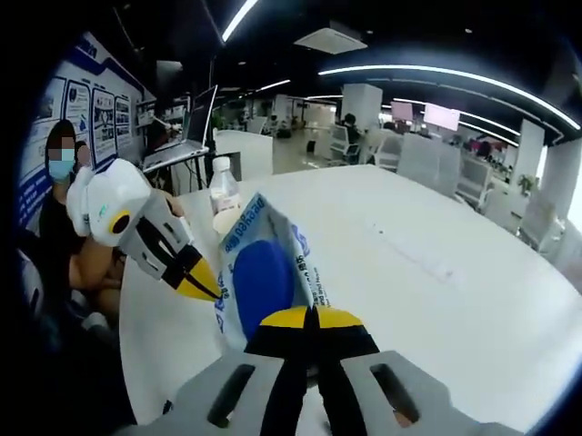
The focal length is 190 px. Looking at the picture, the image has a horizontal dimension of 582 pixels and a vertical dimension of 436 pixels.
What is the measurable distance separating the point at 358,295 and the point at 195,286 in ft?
0.786

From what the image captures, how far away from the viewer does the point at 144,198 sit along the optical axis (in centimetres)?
13.0

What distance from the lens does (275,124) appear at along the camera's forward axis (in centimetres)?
500.8

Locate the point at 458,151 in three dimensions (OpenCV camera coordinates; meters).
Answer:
(1.051, -0.491, 0.964)

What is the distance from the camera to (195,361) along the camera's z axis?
0.168 meters

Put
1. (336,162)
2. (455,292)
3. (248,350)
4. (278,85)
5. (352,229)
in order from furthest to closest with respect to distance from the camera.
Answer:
(278,85)
(336,162)
(352,229)
(455,292)
(248,350)

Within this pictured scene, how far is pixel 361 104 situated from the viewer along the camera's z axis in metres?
4.284

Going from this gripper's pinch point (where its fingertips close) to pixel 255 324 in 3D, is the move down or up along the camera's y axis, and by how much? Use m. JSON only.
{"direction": "down", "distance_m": 0.034}

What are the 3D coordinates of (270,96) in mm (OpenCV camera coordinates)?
(-1089, -3710, 4762)

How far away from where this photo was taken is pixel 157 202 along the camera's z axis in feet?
0.493

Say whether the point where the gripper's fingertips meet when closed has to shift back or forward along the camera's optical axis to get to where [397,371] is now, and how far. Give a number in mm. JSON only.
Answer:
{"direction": "back", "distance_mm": 84}

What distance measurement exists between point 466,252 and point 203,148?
35.73 inches

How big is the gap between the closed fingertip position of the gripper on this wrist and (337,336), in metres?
0.053

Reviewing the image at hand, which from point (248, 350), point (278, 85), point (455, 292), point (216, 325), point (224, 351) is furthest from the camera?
point (278, 85)

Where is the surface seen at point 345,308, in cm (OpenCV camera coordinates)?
(5.7, 13.1, 26.7)

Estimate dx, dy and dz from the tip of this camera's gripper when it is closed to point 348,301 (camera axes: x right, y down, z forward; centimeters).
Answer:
(5.4, 6.9, 15.2)

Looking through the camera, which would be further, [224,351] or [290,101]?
[290,101]

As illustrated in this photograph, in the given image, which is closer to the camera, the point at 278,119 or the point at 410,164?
the point at 410,164

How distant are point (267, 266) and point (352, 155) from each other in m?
3.592

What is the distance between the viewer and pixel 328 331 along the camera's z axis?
8.0cm

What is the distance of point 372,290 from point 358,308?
48mm

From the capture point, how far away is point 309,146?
4640 mm

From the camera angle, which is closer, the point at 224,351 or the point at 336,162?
the point at 224,351

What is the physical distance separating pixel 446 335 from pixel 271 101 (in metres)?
6.098

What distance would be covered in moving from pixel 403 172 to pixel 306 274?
1.429m

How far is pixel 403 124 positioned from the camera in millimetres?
2956

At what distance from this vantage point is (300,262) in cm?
15.0
